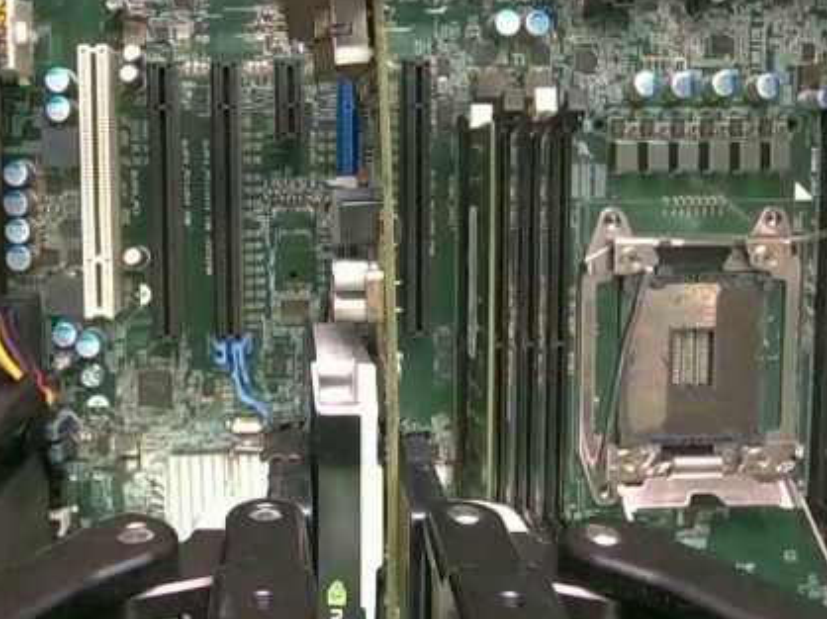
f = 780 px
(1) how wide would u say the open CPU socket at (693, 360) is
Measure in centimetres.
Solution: around 7.8 centimetres
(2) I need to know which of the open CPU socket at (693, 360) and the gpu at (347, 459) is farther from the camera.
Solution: the open CPU socket
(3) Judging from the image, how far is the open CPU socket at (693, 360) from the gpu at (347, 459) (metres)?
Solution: around 0.181 metres
